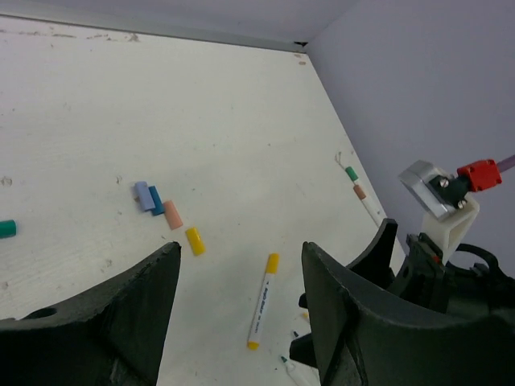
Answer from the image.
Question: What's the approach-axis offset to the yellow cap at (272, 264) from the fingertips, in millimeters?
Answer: 128 mm.

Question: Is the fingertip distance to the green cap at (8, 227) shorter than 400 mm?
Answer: Yes.

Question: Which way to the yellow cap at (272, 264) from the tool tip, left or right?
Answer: Right.

